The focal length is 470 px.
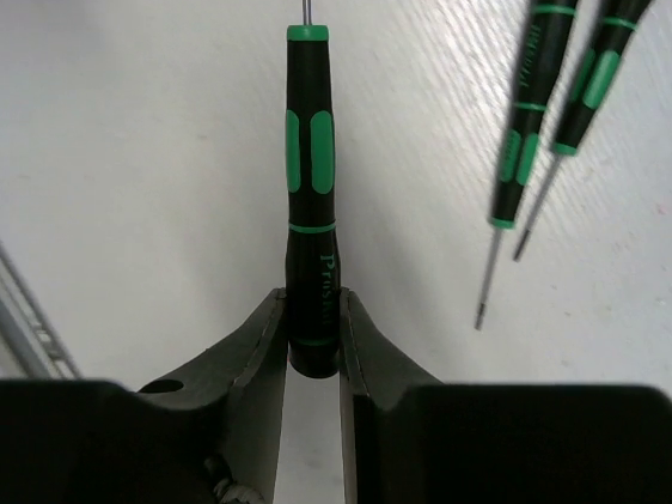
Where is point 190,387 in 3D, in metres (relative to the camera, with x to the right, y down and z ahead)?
(-0.023, 0.021, 0.074)

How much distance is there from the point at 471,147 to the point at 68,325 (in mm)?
229

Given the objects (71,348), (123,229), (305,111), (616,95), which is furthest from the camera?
(71,348)

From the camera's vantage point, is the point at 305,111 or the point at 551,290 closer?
the point at 305,111

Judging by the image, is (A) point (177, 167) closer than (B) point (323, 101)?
No

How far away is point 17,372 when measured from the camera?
0.878 ft

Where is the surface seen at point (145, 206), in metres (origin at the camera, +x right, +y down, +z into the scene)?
(-0.095, -0.023, 0.232)

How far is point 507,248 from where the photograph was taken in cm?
20.7

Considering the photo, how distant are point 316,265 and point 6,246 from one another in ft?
0.699

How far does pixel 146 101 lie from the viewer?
22.0 centimetres

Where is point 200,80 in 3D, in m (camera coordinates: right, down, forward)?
(-0.062, -0.079, 0.214)

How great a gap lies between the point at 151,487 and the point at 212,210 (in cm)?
19.4

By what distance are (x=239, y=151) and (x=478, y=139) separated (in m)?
0.107

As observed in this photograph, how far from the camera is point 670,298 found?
20.1 cm

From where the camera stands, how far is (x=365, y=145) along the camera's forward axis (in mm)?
208

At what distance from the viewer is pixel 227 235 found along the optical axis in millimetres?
228

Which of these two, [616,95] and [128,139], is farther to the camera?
[128,139]

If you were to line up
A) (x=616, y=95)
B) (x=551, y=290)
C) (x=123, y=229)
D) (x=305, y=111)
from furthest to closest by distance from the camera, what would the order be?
1. (x=123, y=229)
2. (x=551, y=290)
3. (x=616, y=95)
4. (x=305, y=111)

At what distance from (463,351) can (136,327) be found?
0.169 meters

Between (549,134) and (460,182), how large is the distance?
1.59 inches

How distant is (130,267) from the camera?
24.1 cm

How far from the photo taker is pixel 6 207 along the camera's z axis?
9.68 inches

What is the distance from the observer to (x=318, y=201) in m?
0.123
